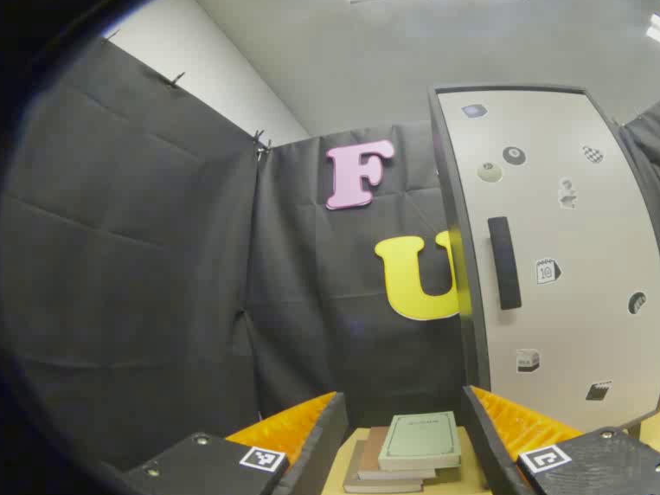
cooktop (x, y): can't see any cooktop
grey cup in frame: no
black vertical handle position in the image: (x=504, y=262)
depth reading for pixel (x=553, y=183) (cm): 36.2
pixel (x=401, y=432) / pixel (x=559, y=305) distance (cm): 56.9
